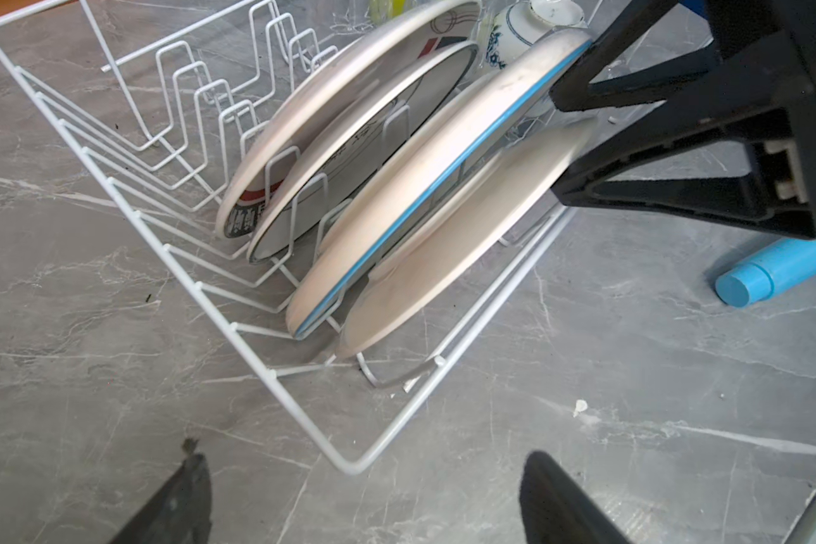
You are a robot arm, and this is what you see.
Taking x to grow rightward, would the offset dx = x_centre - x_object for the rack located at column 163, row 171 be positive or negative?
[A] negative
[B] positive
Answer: [B]
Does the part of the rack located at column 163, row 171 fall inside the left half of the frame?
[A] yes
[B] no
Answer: [A]
